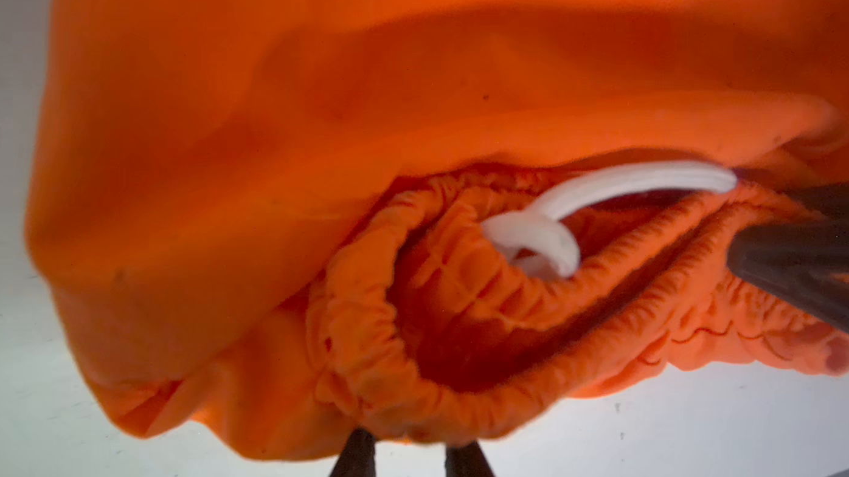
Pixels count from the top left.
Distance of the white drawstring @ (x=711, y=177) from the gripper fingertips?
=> I estimate 9.6 centimetres.
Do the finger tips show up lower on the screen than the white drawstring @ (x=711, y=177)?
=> Yes.
